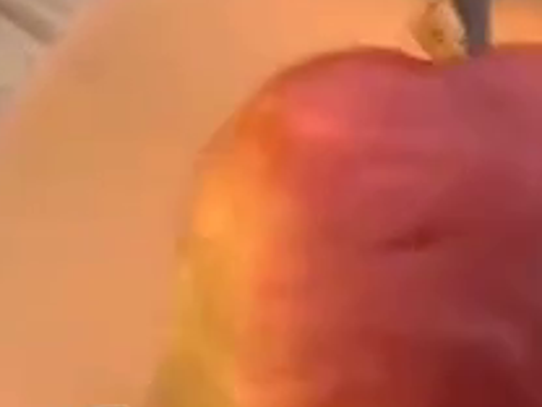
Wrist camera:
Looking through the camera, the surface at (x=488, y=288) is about 8.9 cm away.
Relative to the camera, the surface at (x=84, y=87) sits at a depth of 19.4 cm.
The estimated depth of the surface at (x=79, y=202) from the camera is 18.4 cm.
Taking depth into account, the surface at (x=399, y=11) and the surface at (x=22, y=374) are 10.7 cm apart.
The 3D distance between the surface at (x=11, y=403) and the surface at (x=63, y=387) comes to 1.1 cm.
